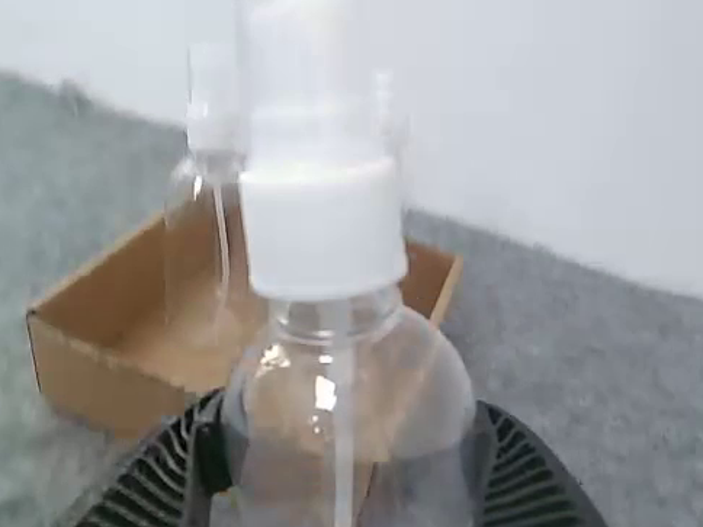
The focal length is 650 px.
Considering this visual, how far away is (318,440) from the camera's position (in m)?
0.106

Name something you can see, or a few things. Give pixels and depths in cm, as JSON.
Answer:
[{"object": "box", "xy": [90, 352], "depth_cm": 28.8}]

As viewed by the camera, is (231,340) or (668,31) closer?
(231,340)

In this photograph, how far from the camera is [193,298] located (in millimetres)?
366

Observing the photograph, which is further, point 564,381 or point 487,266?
point 487,266

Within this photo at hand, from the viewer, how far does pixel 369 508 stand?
0.355ft

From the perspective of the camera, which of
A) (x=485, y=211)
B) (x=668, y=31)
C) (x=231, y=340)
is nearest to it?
(x=231, y=340)

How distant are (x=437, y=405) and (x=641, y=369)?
1.205ft

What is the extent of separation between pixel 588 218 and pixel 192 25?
0.374 m

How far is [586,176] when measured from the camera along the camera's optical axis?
52.4cm

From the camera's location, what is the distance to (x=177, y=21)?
1.886 ft

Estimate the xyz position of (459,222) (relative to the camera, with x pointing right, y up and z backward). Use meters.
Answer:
(0.092, 0.034, -0.557)

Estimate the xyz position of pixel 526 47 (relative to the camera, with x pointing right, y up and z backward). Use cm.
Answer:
(12.9, 16.0, -49.3)

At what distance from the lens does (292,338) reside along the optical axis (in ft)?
0.348

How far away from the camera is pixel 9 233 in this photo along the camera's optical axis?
1.499 feet

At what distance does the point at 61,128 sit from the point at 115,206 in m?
0.142

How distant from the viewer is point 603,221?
1.757 ft
